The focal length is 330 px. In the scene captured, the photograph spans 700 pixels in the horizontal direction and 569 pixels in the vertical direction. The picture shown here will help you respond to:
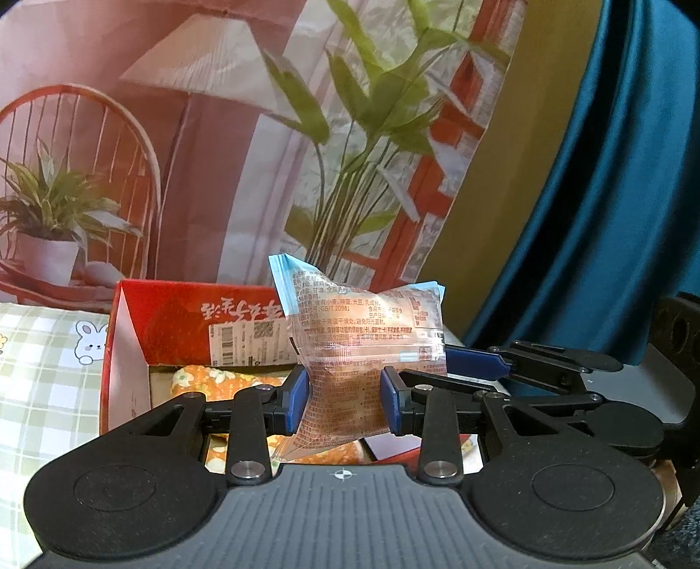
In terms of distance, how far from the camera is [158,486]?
0.05 meters

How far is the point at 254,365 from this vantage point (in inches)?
14.94

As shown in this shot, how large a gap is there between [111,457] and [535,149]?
809mm

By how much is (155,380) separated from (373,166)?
16.97 inches

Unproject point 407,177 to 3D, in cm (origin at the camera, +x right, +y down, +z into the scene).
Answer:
(10.8, -18.8, 51.5)

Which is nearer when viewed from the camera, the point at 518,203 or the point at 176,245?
the point at 176,245

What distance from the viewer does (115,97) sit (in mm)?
299

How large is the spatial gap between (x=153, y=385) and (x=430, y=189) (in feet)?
1.70

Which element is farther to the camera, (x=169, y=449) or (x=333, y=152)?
(x=333, y=152)

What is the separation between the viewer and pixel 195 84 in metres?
0.34

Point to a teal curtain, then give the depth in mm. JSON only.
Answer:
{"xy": [612, 210], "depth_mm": 419}

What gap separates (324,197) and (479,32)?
1.351 feet

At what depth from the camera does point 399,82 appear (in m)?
0.42

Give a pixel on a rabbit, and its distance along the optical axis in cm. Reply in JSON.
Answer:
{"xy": [92, 344], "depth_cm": 31.2}

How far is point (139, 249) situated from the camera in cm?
43.1

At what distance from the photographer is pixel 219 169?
1.362 ft

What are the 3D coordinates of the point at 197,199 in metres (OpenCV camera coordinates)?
(-0.213, -0.132, 0.428)

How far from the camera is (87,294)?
425 mm

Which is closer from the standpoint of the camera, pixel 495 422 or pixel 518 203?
pixel 495 422
